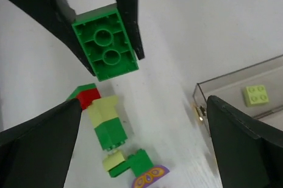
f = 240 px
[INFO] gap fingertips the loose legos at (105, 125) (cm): 24.3
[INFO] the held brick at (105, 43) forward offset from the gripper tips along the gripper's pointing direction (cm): 4.2
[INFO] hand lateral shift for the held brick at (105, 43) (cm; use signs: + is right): -2.7
